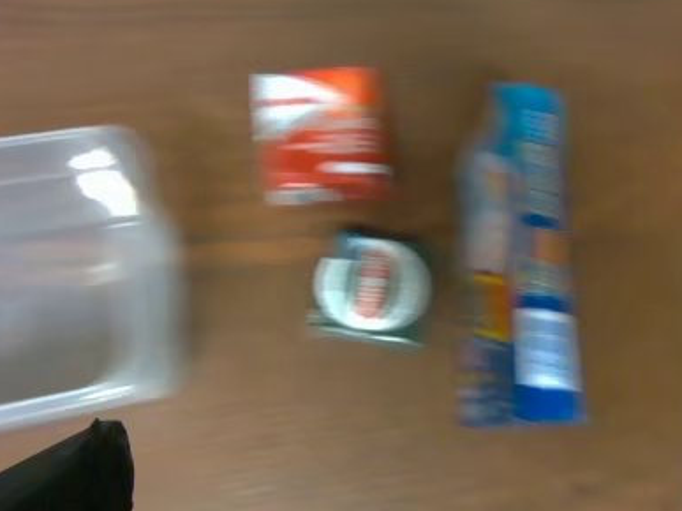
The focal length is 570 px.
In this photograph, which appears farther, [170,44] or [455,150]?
[170,44]

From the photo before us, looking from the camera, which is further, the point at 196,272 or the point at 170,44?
the point at 170,44

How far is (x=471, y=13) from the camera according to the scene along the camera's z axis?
427 mm

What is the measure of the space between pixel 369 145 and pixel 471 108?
96mm

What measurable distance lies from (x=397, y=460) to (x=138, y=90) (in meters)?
0.301

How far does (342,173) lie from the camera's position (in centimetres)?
35.0

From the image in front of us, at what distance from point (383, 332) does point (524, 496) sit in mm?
127

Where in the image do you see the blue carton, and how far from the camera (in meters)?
[520, 256], 0.259 meters

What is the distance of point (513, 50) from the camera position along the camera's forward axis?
0.416 m

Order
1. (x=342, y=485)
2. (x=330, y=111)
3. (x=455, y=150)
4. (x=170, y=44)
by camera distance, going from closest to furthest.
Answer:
(x=342, y=485), (x=330, y=111), (x=455, y=150), (x=170, y=44)

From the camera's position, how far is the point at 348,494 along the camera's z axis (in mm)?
327

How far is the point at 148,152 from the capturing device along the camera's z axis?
1.309 ft

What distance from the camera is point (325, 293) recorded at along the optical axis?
1.102 feet

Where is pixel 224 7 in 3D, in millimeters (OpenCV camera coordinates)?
(-84, -182, 434)

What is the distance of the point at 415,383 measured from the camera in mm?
344

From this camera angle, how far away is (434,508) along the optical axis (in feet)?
1.056

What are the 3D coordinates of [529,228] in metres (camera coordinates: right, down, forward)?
(0.089, -0.013, 0.261)

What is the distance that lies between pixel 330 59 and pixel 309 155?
0.342 ft
